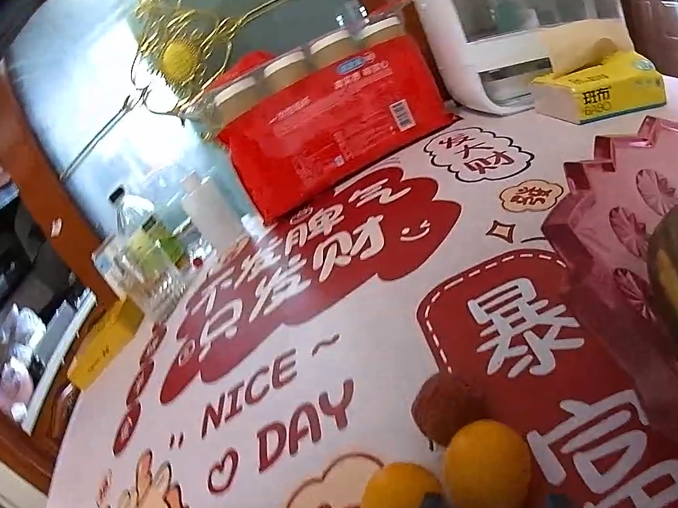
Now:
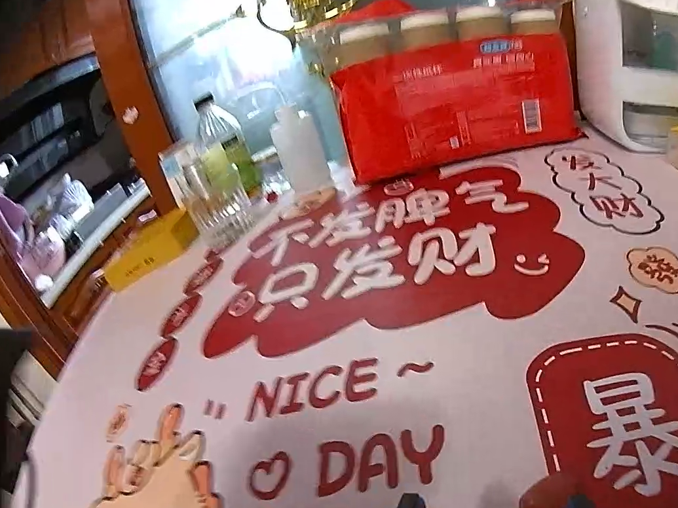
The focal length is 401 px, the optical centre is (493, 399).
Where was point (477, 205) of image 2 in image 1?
[366, 205]
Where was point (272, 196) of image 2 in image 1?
[198, 261]
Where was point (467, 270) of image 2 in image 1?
[361, 256]
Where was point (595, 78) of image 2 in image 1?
[451, 63]
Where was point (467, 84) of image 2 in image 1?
[335, 105]
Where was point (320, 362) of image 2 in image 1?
[251, 370]
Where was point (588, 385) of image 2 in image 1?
[472, 303]
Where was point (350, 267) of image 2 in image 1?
[267, 290]
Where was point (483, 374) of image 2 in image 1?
[380, 327]
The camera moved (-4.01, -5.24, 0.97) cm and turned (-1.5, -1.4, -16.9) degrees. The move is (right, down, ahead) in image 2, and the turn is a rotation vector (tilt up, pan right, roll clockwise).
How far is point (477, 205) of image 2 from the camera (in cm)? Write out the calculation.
Same point in image 1: (366, 205)
Lens distortion: too large to triangulate
Estimated depth ~ 34.2 cm
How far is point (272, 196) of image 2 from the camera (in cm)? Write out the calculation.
Same point in image 1: (198, 261)
Lens distortion: too large to triangulate
Estimated depth ~ 44.9 cm
